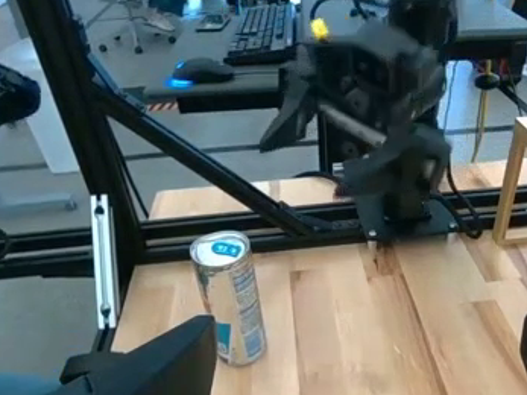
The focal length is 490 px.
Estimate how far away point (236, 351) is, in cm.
48.0
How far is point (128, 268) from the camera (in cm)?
61.5
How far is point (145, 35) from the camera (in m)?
4.056
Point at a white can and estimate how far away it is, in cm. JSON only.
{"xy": [222, 249], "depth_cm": 42.9}
